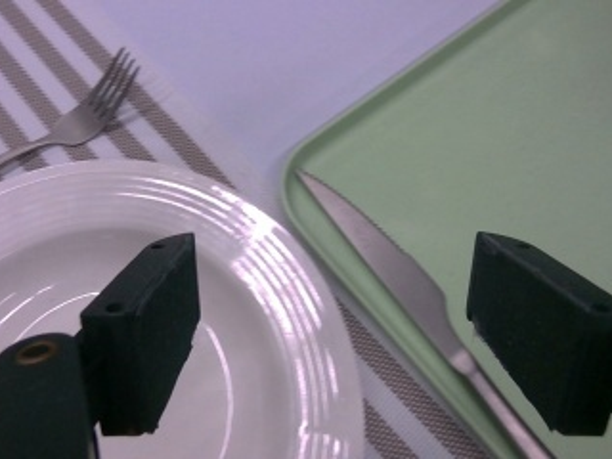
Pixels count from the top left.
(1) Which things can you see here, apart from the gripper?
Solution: I can see a white plate, a fork, a knife, a green tray and a striped placemat on a pale table.
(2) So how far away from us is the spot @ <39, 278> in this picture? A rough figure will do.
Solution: 19 cm.
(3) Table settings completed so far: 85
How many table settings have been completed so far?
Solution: So far, 85 table settings have been completed.
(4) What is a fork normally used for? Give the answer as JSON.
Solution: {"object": "fork", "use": "picking up and eating food"}
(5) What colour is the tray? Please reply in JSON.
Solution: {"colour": "green"}
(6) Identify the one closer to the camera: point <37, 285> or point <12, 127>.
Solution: Point <37, 285>.
